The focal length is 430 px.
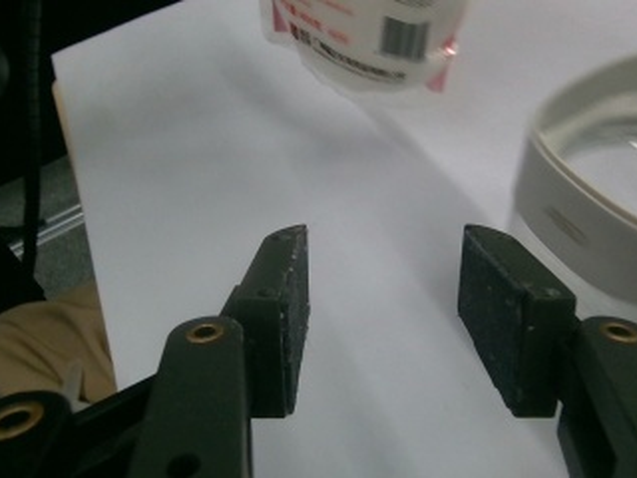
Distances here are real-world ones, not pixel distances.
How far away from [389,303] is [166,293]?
0.438 ft

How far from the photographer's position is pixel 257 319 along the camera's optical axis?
7.4 cm

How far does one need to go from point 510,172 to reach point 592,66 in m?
0.120

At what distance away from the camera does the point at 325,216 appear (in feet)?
0.887

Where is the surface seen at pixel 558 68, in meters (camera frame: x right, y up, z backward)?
(0.174, 0.124, -0.300)

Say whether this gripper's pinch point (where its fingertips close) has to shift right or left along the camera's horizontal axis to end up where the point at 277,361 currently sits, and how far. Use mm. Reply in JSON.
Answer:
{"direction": "left", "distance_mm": 24}

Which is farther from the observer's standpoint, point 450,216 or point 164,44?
point 164,44

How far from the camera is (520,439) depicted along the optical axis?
0.175 meters

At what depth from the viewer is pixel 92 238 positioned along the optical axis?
0.307 metres

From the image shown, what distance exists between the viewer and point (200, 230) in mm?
289

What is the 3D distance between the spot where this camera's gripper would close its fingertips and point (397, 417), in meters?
0.111

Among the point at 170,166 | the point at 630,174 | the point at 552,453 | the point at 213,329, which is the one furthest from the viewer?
the point at 170,166

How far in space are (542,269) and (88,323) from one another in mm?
304

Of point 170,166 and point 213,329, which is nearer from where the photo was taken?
point 213,329

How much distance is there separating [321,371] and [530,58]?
0.274 m

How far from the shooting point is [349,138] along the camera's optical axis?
1.004 feet

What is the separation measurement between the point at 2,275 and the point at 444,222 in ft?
1.367

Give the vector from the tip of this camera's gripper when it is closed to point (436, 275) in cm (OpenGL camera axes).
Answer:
(4.6, -1.3, -11.7)

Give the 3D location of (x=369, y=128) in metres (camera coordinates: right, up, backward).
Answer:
(0.037, 0.079, -0.307)

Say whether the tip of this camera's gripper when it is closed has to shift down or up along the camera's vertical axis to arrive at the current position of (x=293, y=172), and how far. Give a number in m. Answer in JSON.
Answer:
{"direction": "up", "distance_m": 0.052}

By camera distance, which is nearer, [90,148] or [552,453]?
[552,453]

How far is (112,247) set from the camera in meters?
0.298

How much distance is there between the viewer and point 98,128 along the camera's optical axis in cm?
38.0

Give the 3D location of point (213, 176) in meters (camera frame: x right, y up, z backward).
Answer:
(-0.074, 0.045, -0.315)

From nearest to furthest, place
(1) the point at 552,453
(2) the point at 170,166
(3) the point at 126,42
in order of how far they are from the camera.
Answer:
(1) the point at 552,453
(2) the point at 170,166
(3) the point at 126,42

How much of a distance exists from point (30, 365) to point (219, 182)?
0.165 meters

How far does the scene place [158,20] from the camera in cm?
46.8
